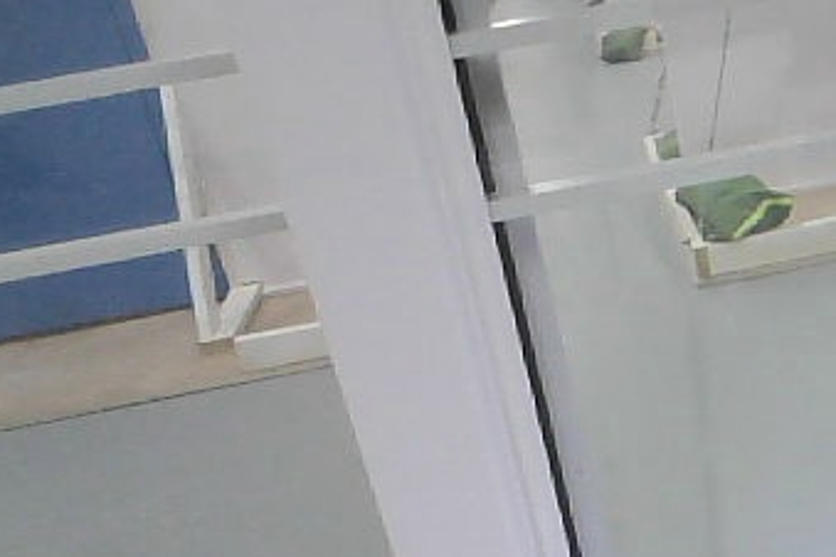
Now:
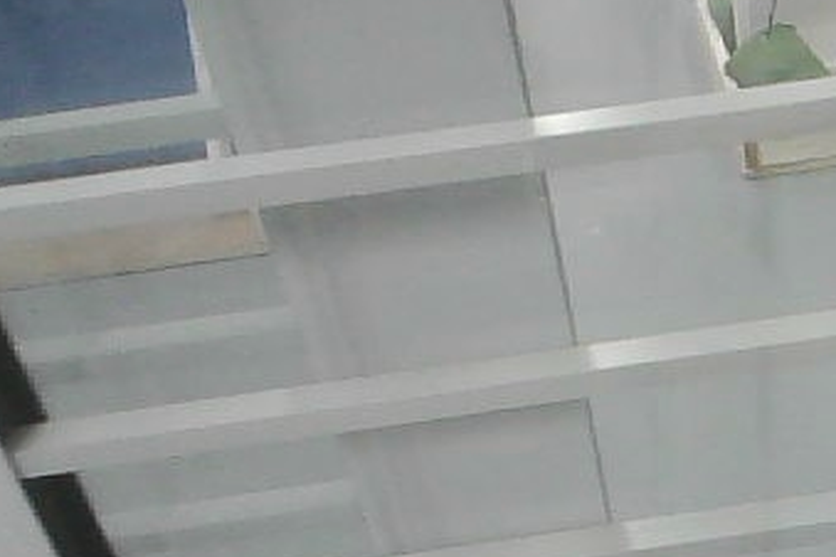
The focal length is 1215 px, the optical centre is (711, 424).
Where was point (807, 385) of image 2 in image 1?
[673, 40]
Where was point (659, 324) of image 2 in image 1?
out of view
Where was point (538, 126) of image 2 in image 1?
out of view
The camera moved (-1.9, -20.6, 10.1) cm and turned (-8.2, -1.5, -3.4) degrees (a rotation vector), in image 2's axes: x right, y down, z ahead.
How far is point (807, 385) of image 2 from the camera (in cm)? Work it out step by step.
Same point in image 1: (673, 40)
Lens distortion: small
Corrected for the turn = (673, 40) rotated by (8.2, 1.5, 3.4) degrees = (733, -162)
Shift in y = -162 - 385 = -547 px
Pixels from centre = -162 - 424 = -586 px
Depth = (focal length * move down - pixels from centre * move ahead) / shift = (1215 * (-20.6) - (-586) * 10.1) / (-547) = (-25029 - (-5918.6)) / (-547) = -19110.4 / (-547) = 34.9 cm
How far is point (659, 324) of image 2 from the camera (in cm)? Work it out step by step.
Same point in image 1: out of view, so can't triangulate
Estimated depth: about 34.6 cm
